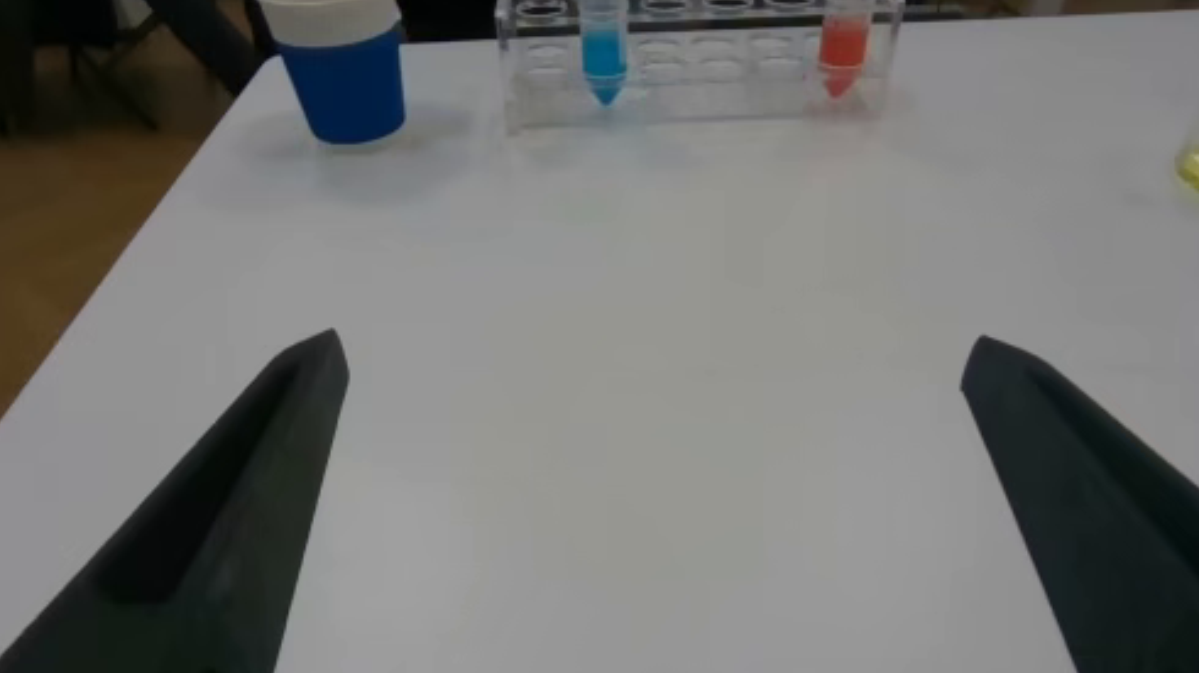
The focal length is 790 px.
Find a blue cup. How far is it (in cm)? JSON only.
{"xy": [331, 13], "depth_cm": 41.4}
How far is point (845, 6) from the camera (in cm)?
45.8
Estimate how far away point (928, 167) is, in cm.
45.0
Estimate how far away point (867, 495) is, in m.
0.277
